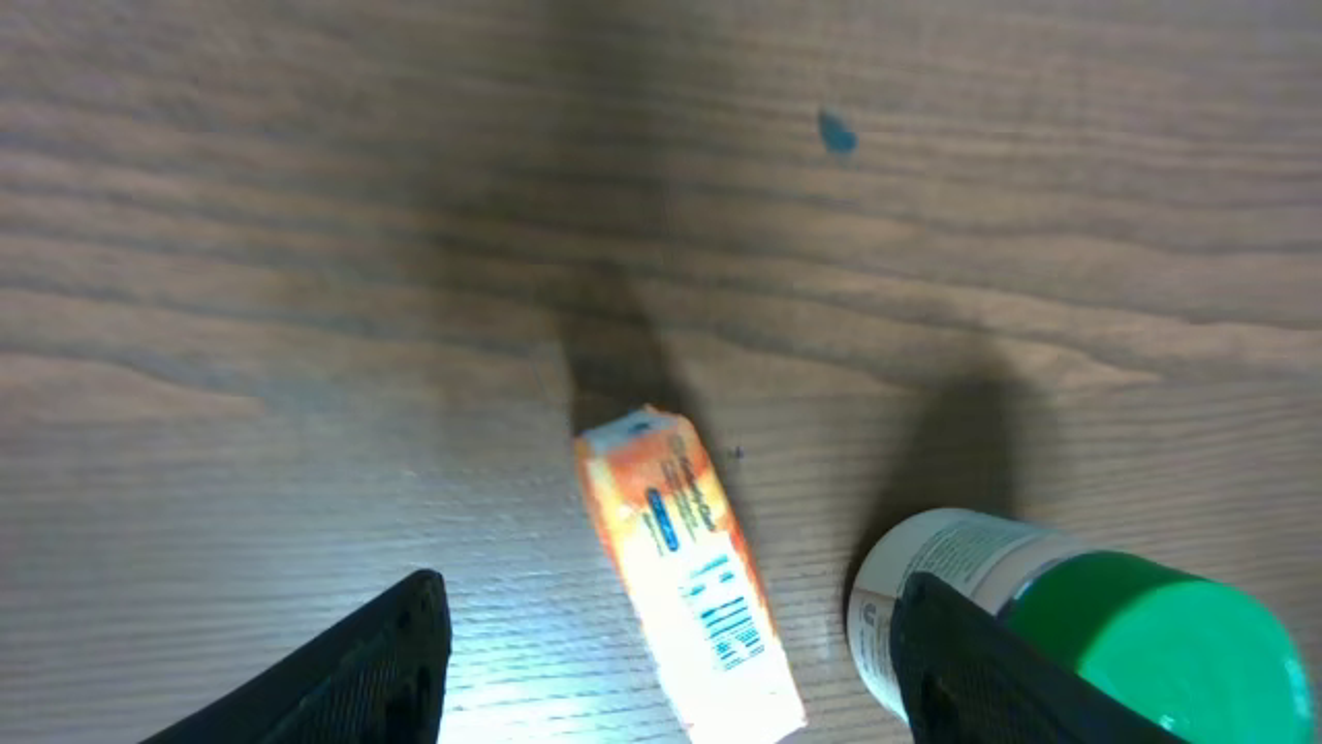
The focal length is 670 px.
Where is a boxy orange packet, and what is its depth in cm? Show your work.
Pixel: (657, 505)
Edges: (635, 606), (749, 558)
Size in the image = sqrt((749 - 635)**2 + (606 - 558)**2) = 124 px
Real size ~ 2.6 cm
Depth = focal length * real size / size in the image = 670 * 2.6 / 124 = 14.0 cm
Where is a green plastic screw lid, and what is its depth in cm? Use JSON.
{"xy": [1172, 641], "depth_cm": 13.1}
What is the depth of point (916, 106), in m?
0.215
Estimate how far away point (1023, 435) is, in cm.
22.4
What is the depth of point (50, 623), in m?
0.159
